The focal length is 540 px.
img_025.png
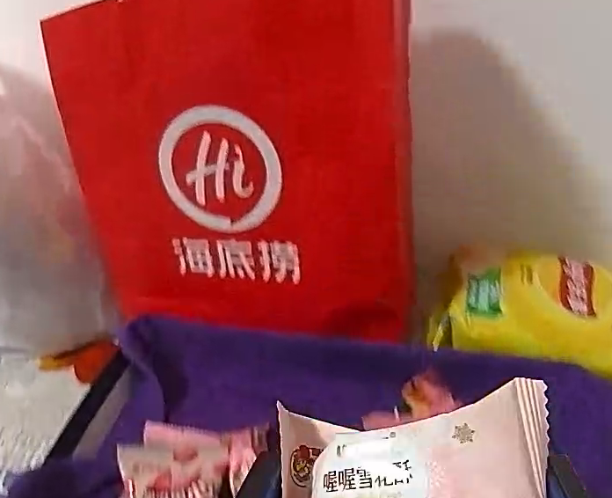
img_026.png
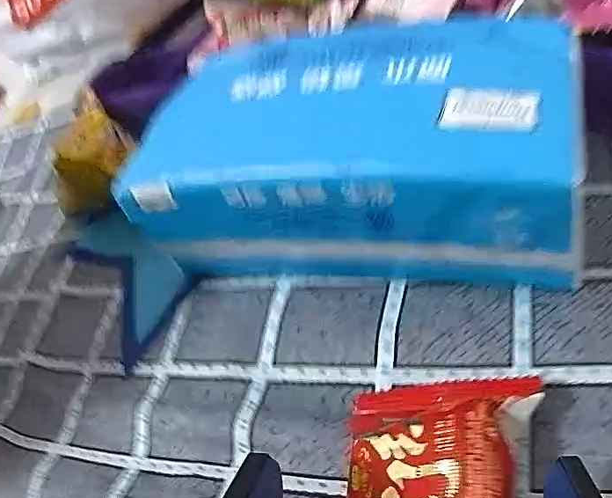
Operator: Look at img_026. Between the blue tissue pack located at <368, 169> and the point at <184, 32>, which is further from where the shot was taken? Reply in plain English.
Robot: My answer is the point at <184, 32>.
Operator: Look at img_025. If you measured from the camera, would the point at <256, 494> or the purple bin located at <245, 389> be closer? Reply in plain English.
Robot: The point at <256, 494>.
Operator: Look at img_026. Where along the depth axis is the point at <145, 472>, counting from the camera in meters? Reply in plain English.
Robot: I'd say 0.168 m.
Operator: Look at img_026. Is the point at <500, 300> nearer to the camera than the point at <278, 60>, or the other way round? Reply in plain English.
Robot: I'd say the point at <500, 300>.
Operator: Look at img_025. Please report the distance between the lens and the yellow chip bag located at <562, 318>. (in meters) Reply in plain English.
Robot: It's 0.345 m away.
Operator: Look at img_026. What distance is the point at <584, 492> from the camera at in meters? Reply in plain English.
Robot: 0.081 m or so.
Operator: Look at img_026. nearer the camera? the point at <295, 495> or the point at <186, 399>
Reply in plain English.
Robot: the point at <295, 495>
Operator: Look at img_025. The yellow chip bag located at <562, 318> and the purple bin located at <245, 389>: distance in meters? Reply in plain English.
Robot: Best guess: 0.229 m.
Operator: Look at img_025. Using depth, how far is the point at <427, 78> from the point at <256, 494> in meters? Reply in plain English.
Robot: 0.362 m
